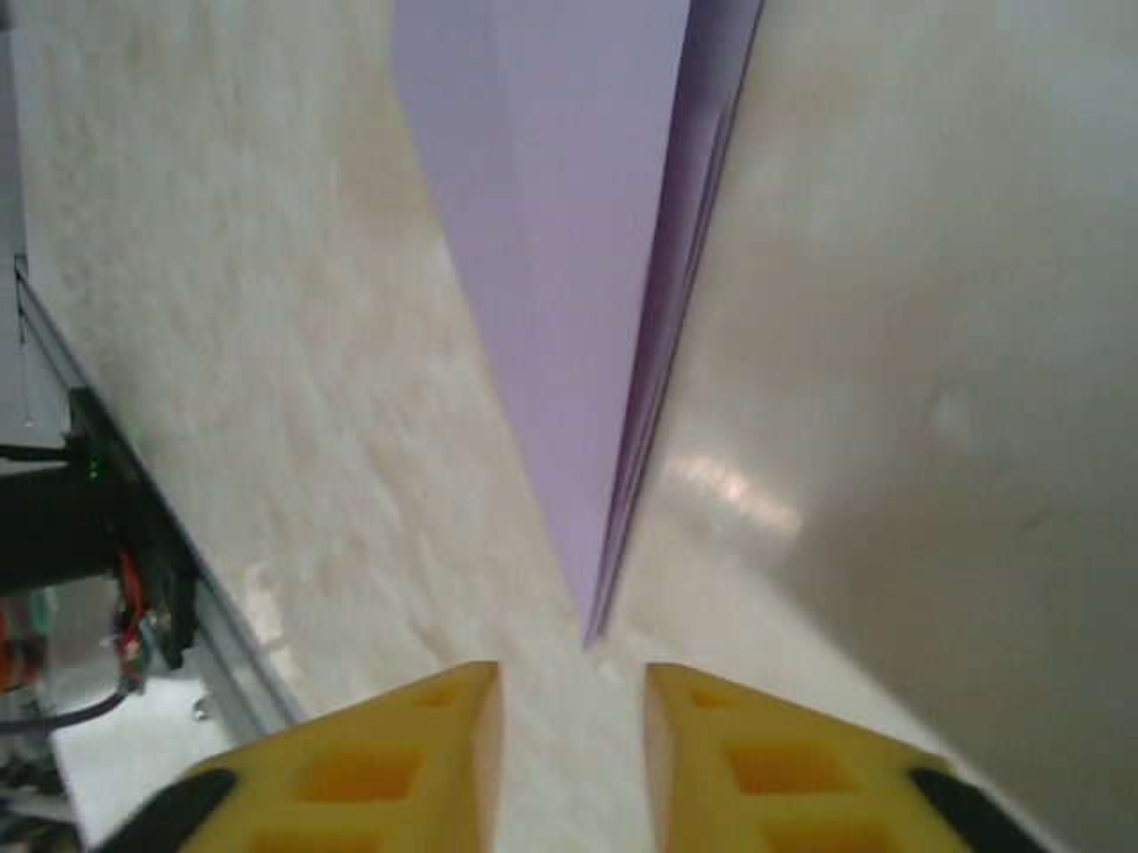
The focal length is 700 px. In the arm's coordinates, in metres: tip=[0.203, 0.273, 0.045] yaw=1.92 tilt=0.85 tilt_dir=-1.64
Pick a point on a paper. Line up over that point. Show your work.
Paper: at (571, 123)
Where the gripper would land: (720, 624)
Gap right in the picture ≈ -0.032 m
Gap up in the picture ≈ 0.086 m
Picture right, in the arm's axes = (cos(yaw), sin(yaw)) = (cos(1.92), sin(1.92)) = (-0.342, 0.940)
Picture up, in the arm's axes = (-sin(yaw), cos(yaw)) = (-0.940, -0.342)
Move = gap right × picture right + gap up × picture up = -0.032 × (-0.342, 0.940) + 0.086 × (-0.940, -0.342) = (-0.070, -0.059) m
New position = tip + move = (0.203, 0.273) + (-0.070, -0.059) = (0.133, 0.214) m
Distance to move = √((-0.070)² + (-0.059)²) = 0.092 m
Lined up before moving (within 0.02 m)? 0.092 ≥ 0.02, so no
